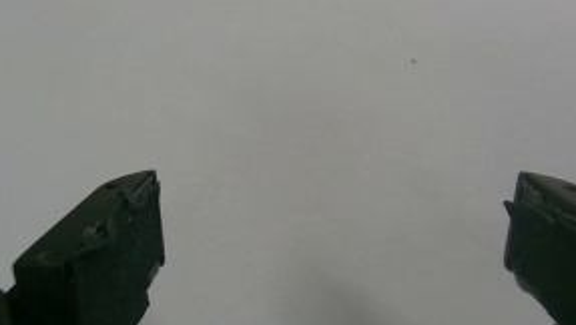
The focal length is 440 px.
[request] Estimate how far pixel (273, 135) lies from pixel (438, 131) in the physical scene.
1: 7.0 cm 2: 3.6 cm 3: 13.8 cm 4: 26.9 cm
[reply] 1
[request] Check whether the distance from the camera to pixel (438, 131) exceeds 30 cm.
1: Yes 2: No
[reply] 2
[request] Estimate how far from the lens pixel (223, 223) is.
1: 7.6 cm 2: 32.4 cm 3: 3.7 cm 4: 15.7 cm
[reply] 4
